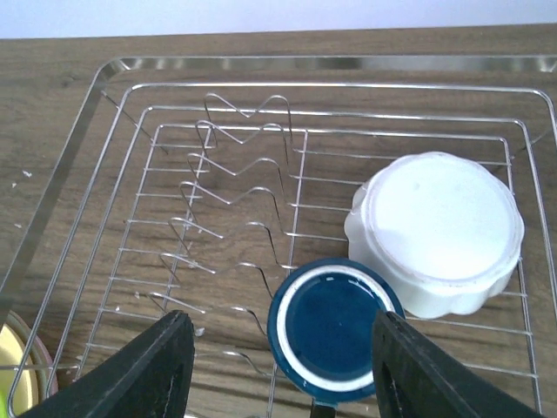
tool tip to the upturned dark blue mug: 11.7 cm
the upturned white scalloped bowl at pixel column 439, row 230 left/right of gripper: right
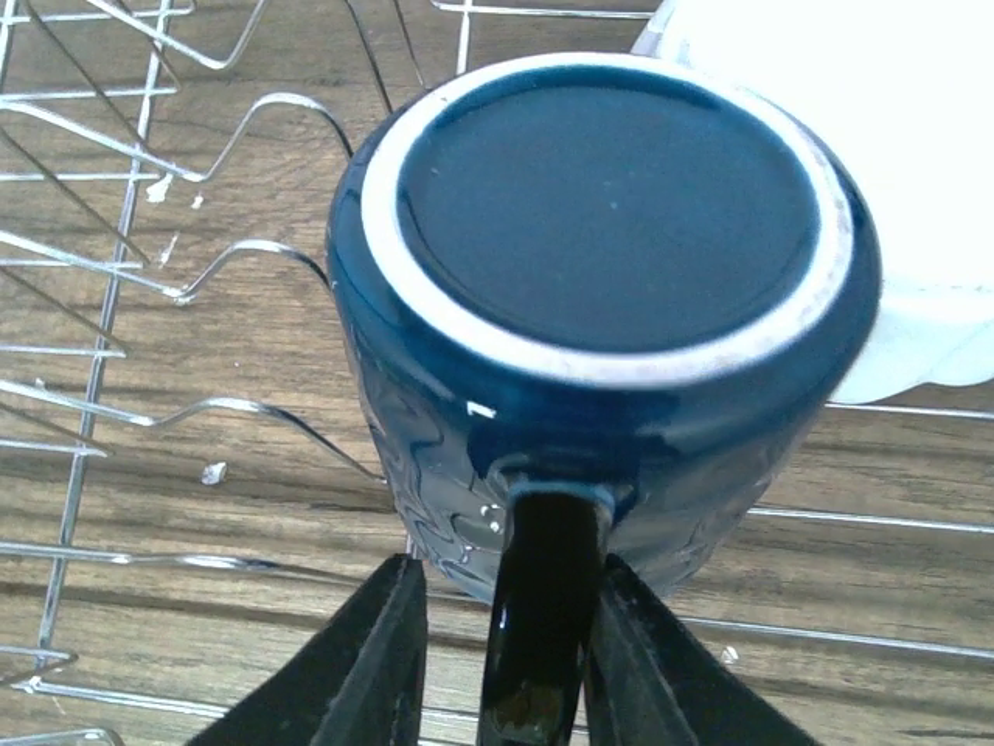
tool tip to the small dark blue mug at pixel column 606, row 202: 6.1 cm
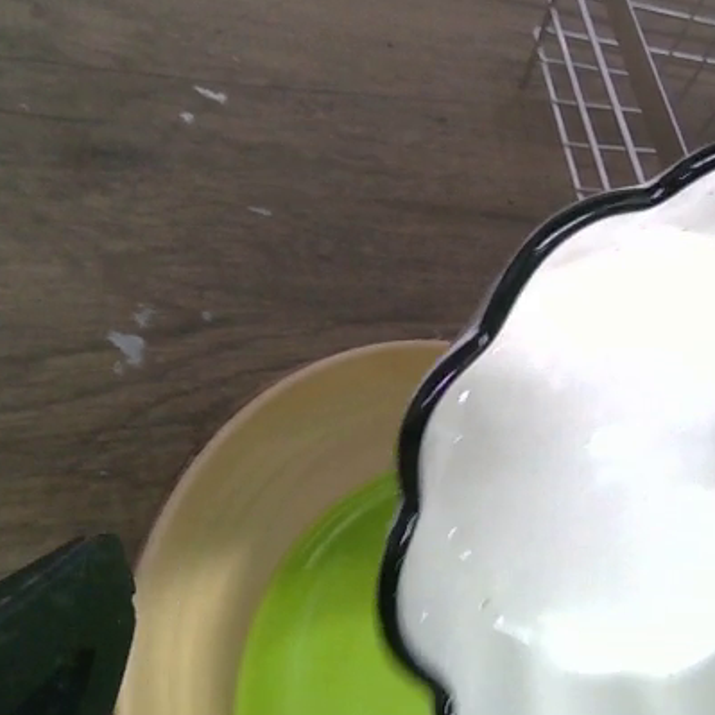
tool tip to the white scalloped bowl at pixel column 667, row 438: 8.6 cm
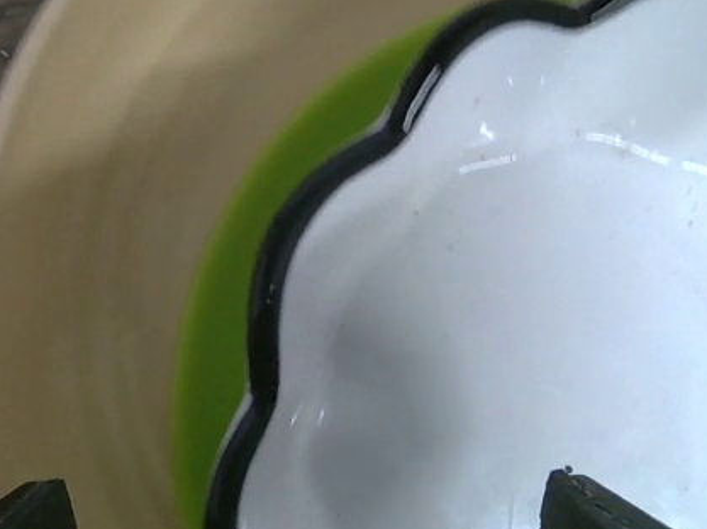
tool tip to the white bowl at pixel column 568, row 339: 6.4 cm
